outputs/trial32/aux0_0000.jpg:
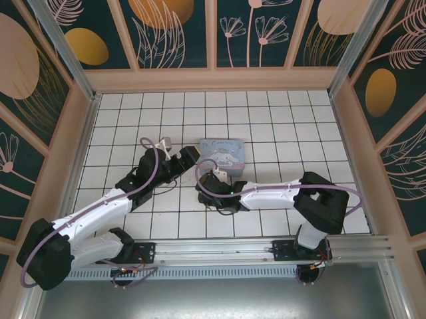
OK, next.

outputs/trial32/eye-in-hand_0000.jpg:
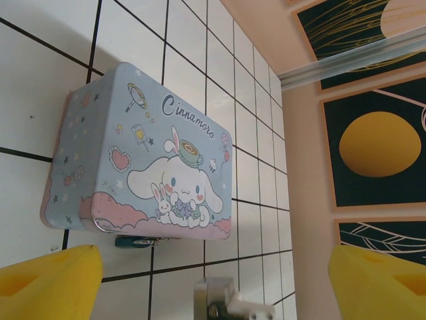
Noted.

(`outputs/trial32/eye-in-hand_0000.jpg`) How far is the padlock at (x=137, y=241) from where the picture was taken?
Roughly 0.242 meters.
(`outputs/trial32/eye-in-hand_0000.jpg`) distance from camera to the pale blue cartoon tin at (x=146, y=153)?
Somewhere near 0.207 meters.
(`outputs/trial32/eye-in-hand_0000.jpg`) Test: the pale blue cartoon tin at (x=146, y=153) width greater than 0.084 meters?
Yes.
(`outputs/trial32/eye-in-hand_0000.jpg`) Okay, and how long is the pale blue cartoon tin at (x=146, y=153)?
My estimate is 0.181 meters.
